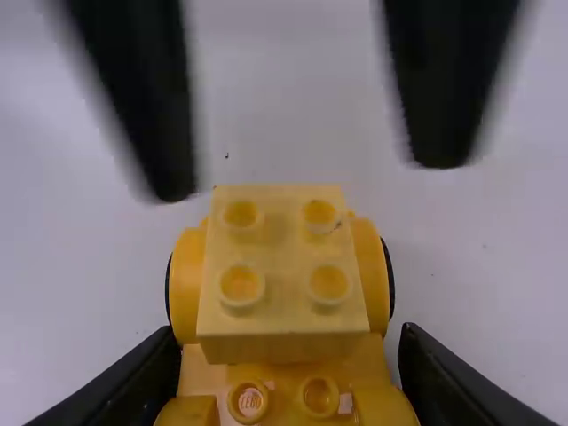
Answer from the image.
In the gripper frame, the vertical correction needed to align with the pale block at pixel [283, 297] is 2.6 centimeters up.
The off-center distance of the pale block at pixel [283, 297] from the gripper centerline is 0.1 centimeters left.
